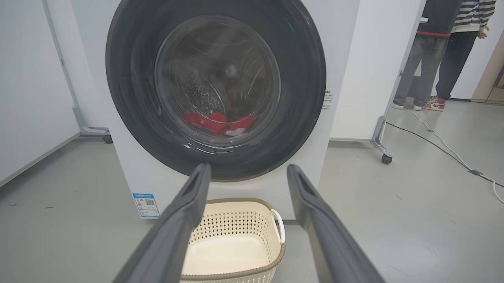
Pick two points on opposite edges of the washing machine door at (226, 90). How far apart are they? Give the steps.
Real size ≈ 48.0 cm
Edge pixels: (110, 90), (324, 90)
Size in pixels = 324 − 110 = 214 px
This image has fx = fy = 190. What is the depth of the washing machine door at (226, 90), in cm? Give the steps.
Distance = focal length × real size ÷ size in pixels = 190 × 48.0 ÷ 214 = 42.6 cm
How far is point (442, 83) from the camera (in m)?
2.00
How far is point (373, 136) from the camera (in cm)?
119.9
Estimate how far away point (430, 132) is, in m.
1.56
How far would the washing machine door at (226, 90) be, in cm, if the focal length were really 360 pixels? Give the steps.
Distance = focal length × real size ÷ size in pixels = 360 × 48.0 ÷ 214 = 80.7 cm
